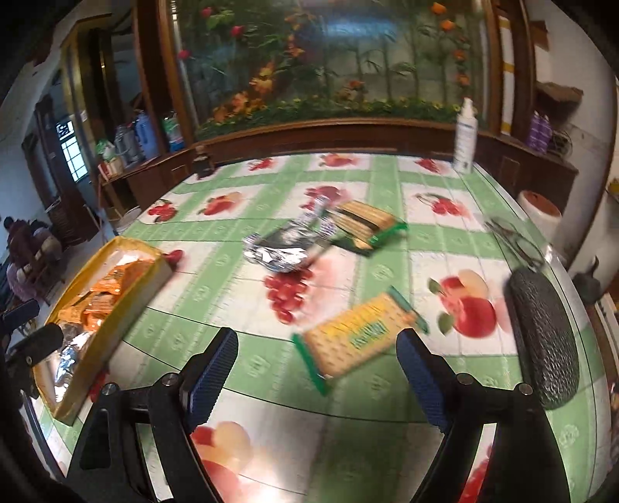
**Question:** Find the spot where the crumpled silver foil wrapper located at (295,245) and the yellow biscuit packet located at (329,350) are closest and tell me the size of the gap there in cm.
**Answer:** 7.2cm.

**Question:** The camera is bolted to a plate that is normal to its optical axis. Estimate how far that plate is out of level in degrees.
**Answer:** 50 degrees.

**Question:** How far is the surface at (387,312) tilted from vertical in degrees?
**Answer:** 89 degrees.

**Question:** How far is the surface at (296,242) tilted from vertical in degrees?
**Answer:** 83 degrees.

